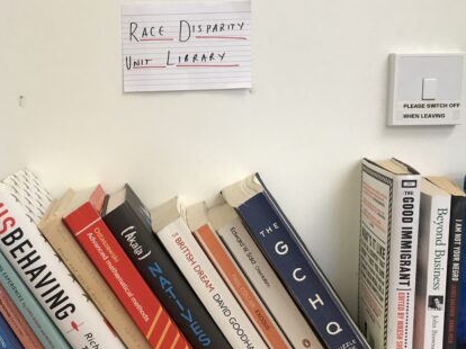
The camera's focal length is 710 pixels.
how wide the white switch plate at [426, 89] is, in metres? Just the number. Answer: 0.090
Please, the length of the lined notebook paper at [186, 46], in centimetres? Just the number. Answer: 14.2
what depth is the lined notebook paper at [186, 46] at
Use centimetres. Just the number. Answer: 80.0
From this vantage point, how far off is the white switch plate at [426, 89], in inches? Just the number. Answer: 31.6
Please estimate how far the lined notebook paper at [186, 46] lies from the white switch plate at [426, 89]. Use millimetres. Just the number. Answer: 273
